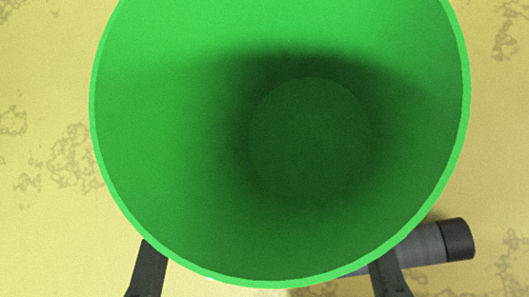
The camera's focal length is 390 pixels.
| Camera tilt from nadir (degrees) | 13 |
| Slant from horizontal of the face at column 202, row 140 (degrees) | 82 |
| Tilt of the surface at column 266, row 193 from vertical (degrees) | 11 |
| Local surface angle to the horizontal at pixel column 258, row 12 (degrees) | 85 |
